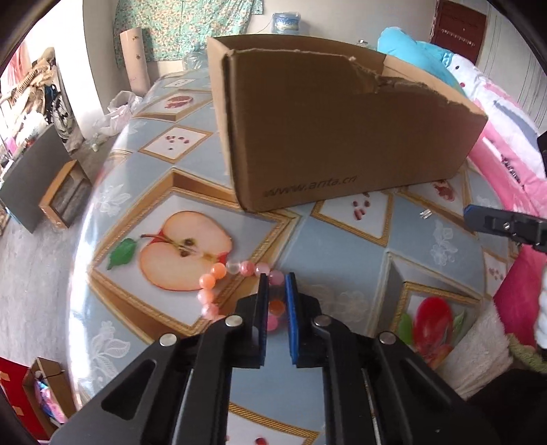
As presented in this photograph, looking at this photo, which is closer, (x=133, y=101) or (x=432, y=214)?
(x=432, y=214)

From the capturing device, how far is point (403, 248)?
0.151 meters

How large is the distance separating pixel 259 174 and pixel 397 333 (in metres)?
0.141

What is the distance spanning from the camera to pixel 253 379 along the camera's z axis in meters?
0.097

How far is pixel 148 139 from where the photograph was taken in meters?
0.216

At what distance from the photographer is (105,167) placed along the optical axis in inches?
7.48

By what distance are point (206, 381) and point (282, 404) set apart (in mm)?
73

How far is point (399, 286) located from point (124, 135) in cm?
37.3

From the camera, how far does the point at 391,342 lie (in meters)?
0.060

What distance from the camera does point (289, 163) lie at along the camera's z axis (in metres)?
0.126

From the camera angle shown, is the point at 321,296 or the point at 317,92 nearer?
the point at 317,92

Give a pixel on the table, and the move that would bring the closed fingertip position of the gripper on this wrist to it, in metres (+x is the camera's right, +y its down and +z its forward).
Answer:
(342, 240), offset (0.052, -0.028, 0.022)

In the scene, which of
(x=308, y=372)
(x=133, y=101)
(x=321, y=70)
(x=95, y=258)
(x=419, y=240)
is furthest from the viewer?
(x=133, y=101)

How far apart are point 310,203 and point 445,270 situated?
0.141 metres

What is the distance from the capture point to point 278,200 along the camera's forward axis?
15.4cm

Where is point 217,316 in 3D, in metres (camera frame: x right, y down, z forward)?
(-0.033, 0.050, 0.114)

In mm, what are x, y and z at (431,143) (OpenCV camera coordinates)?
(143, -79, 139)

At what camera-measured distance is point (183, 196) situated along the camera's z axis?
0.545 feet

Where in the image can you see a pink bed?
(506, 113)

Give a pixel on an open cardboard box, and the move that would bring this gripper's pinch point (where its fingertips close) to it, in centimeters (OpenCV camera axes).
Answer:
(342, 137), offset (4.3, -9.3, -1.3)
